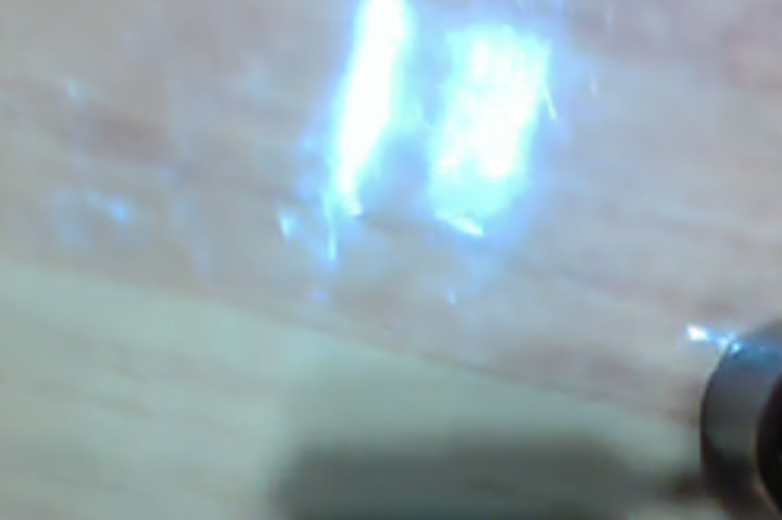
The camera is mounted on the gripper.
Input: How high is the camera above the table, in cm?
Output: 42.9
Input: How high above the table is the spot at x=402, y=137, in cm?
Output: 0.0
